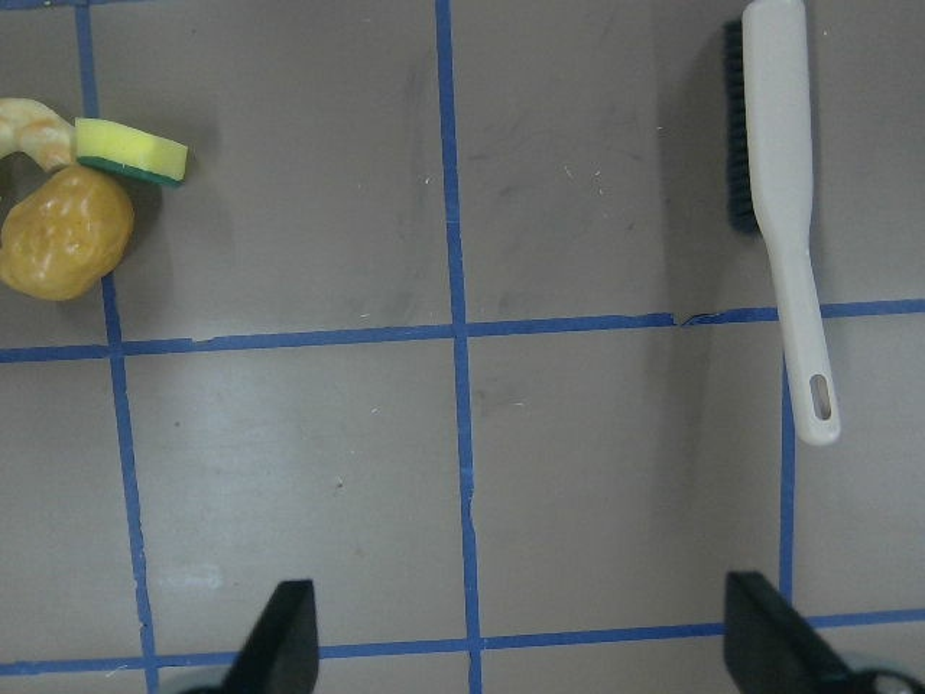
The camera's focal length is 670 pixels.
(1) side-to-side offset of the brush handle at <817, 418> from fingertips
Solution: 0.196 meters right
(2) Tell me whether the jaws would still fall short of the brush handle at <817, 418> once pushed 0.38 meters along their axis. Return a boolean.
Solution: false
